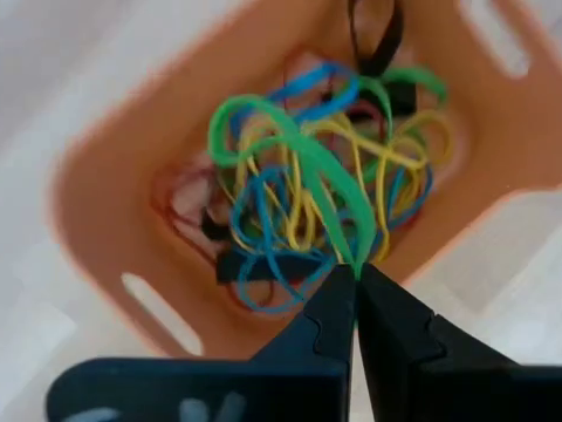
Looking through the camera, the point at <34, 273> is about 22.8 cm away.
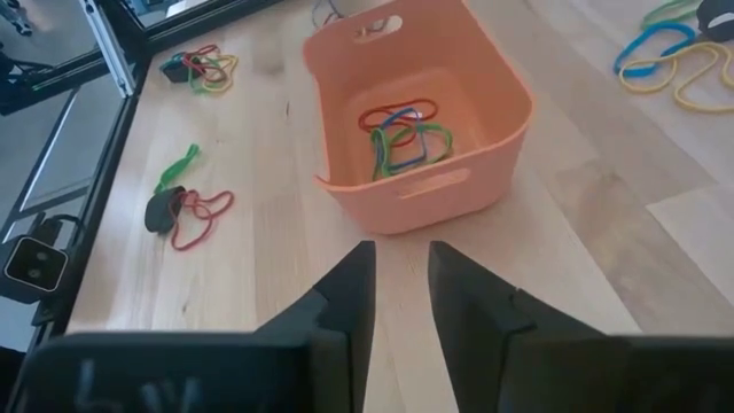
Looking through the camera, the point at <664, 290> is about 21.2 cm away.
